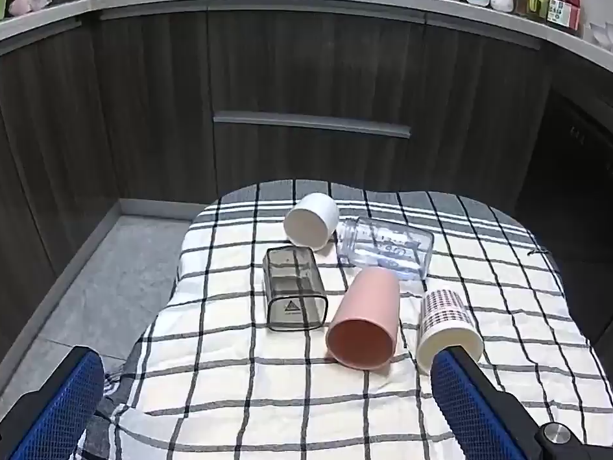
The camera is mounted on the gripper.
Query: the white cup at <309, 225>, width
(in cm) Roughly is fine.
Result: 8 cm
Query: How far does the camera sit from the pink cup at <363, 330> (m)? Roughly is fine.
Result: 0.40 m
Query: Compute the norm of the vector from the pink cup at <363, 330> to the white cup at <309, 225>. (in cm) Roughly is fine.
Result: 19 cm
